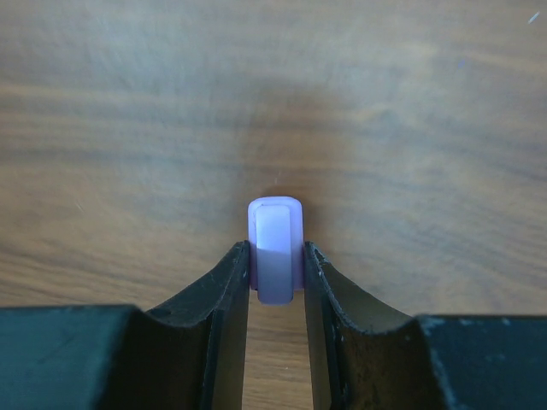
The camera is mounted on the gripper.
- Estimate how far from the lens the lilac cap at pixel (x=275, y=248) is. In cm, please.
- 13.9 cm
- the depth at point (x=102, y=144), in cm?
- 15.5 cm
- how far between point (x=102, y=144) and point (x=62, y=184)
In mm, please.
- 30 mm
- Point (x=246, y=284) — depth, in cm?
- 11.9 cm
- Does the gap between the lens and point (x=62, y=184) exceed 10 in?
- no
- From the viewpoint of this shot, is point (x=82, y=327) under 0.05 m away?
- yes
